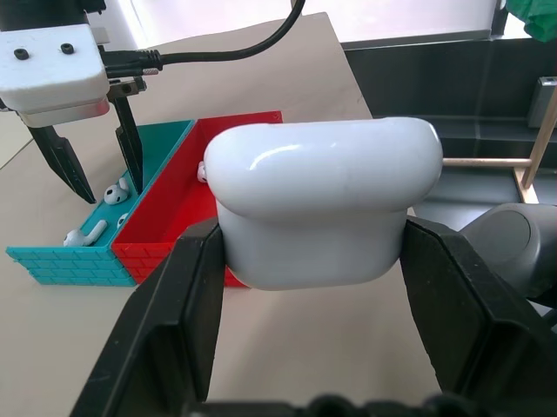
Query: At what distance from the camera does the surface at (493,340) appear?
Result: Depth: 0.060 m.
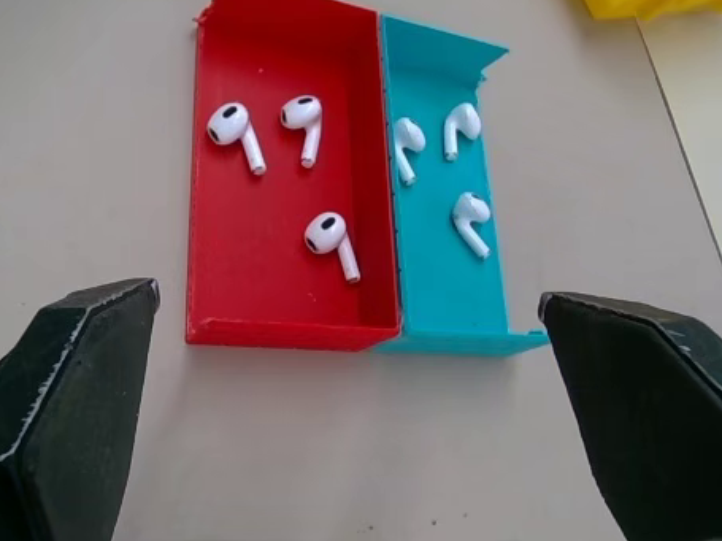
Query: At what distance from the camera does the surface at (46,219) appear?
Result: Depth: 0.221 m.
